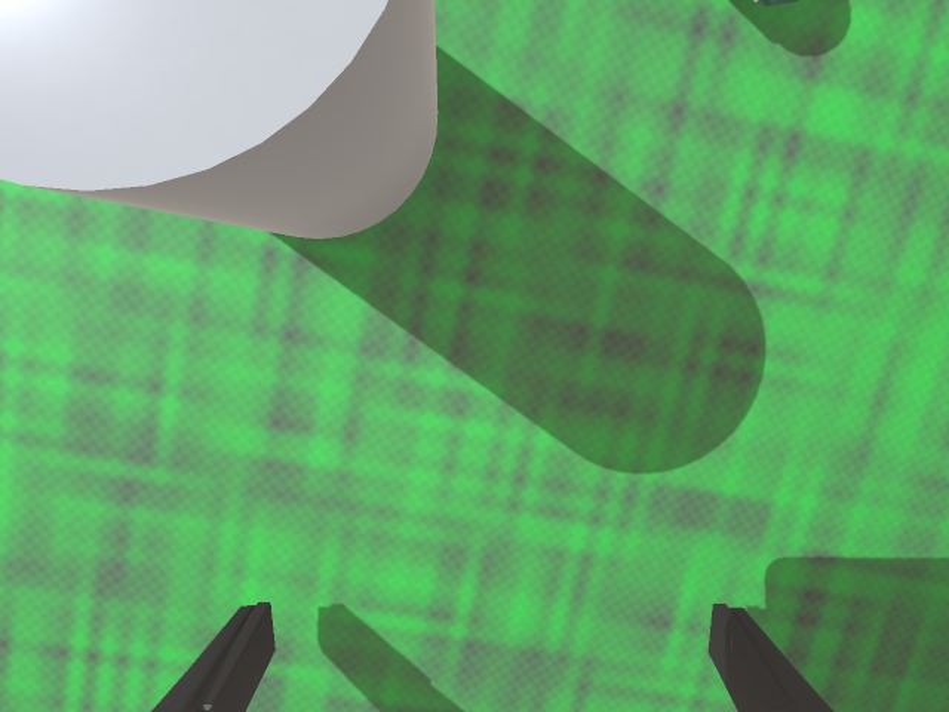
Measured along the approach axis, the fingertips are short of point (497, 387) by 0.7 inches.
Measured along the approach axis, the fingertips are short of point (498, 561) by 0.6 inches.
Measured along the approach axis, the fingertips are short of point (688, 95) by 1.0 inches.
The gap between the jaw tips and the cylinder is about 3.7 inches.
